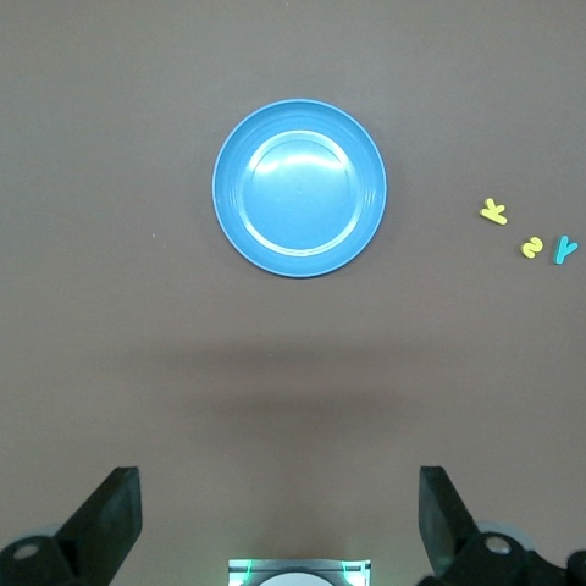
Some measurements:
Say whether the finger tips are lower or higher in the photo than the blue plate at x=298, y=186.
lower
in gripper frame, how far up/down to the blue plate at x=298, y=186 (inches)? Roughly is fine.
6 up
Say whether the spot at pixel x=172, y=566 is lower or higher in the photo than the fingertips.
lower
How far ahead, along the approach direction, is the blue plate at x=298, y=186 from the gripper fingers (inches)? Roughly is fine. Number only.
16
